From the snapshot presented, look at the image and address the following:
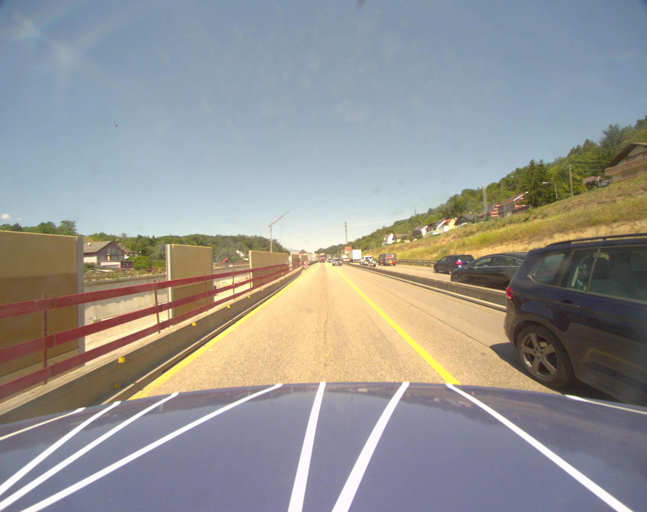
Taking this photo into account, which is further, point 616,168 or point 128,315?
point 616,168

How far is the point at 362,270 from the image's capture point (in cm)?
2836

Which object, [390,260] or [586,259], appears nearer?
[586,259]

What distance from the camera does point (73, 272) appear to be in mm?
8191

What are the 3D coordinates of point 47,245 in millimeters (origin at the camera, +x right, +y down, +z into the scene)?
(-8454, -317, 7499)

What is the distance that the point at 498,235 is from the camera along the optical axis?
28618 millimetres

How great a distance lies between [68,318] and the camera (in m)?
3.34

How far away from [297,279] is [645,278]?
17632 millimetres

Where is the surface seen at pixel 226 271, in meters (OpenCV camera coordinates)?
(-29.15, 4.49, 73.10)

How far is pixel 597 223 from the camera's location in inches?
729

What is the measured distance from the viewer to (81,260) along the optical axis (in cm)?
851

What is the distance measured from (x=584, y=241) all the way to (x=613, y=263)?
22.5 meters

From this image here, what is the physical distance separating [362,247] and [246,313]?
6832 cm

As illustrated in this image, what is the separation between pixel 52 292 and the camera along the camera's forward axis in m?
7.55

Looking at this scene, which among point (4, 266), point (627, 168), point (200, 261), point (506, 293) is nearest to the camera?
point (506, 293)

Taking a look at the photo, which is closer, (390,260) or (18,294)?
(18,294)

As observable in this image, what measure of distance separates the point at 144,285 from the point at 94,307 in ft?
148

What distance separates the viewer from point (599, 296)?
343cm

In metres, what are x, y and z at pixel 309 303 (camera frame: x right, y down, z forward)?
(-0.53, 1.77, 9.08)

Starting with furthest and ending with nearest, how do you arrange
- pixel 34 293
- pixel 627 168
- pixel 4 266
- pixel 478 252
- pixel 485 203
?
pixel 485 203 → pixel 627 168 → pixel 478 252 → pixel 34 293 → pixel 4 266

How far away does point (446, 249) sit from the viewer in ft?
119

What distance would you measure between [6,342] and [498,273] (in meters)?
11.4

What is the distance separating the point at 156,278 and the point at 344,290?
43.6m
